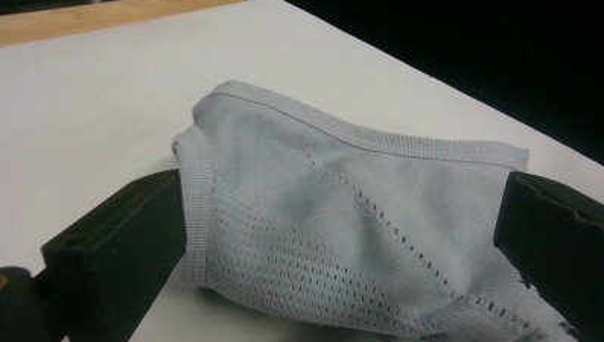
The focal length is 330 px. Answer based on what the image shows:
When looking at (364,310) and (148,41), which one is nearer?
(364,310)

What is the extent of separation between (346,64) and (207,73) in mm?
154

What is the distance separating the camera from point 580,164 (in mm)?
323

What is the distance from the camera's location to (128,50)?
0.295 m

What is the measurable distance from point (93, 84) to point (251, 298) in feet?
0.715

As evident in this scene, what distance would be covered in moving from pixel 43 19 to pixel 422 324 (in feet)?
1.430

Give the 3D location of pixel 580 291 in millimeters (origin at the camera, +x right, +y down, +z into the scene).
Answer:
(56, 24, 65)

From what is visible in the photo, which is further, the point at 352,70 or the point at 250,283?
the point at 352,70

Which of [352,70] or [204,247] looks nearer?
[204,247]

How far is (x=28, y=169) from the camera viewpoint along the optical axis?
18.9cm

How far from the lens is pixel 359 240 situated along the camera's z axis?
0.140 metres

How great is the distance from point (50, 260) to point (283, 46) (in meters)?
0.345

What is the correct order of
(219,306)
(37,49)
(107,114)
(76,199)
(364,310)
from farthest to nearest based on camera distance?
(37,49), (107,114), (76,199), (219,306), (364,310)

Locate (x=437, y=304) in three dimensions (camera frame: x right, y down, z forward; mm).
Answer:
(55, 54, 132)

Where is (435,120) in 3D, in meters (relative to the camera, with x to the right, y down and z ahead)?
(0.132, -0.049, 0.322)

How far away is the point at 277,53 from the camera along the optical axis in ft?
1.145

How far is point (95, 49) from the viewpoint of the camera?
28.6 centimetres

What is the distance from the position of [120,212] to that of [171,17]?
35.4cm

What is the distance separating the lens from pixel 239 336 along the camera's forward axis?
0.151m

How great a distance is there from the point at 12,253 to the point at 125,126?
101 mm

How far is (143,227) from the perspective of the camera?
0.235 feet

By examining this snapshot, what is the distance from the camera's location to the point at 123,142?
219 mm

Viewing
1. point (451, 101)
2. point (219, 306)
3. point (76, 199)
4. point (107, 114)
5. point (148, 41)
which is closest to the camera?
point (219, 306)
